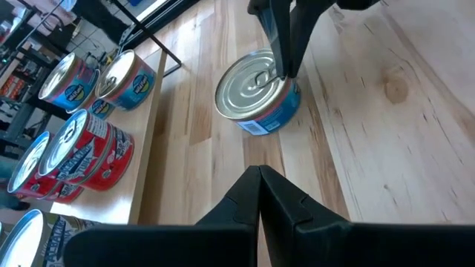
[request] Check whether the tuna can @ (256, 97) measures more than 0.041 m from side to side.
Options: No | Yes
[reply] Yes
